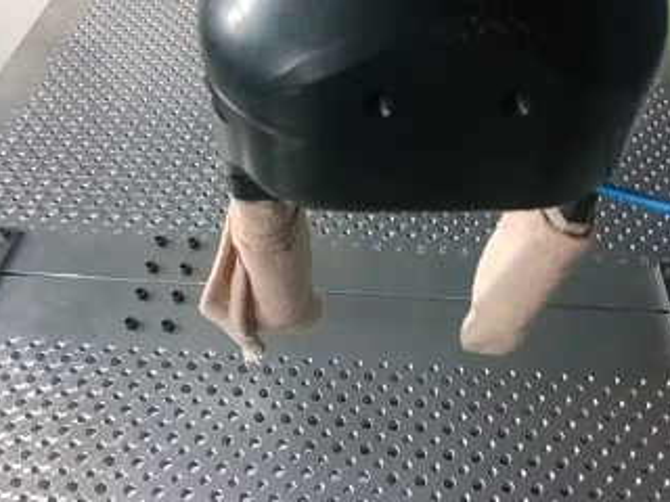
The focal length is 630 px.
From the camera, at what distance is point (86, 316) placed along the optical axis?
54.6cm

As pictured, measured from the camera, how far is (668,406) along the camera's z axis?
1.563 feet

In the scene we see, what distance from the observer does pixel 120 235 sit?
0.61 m

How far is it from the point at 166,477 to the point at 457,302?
0.888 ft

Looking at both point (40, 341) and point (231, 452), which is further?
point (40, 341)

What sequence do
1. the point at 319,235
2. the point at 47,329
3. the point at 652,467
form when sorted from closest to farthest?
the point at 652,467 → the point at 47,329 → the point at 319,235

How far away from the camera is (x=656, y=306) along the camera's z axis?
1.765 feet

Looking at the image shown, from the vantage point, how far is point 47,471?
45.6 cm

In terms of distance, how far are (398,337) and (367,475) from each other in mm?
121

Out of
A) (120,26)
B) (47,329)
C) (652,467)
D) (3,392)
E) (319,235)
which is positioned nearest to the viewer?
(652,467)

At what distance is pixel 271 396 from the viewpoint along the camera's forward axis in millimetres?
492

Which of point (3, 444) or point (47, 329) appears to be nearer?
point (3, 444)

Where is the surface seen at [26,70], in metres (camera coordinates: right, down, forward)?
(-0.366, -0.215, 0.782)

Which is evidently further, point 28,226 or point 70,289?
point 28,226

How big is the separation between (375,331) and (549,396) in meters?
0.15

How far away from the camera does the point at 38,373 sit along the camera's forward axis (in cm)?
51.1

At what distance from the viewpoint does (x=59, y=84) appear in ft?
2.50

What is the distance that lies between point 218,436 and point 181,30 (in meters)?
0.56

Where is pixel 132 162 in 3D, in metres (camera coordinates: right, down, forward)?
(-0.209, -0.092, 0.674)

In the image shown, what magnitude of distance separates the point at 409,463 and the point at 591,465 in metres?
0.13

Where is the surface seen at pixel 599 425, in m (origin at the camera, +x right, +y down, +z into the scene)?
(0.199, 0.131, 0.467)

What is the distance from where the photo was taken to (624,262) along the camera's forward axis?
22.50 inches

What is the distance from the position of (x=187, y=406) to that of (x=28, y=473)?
0.378 feet
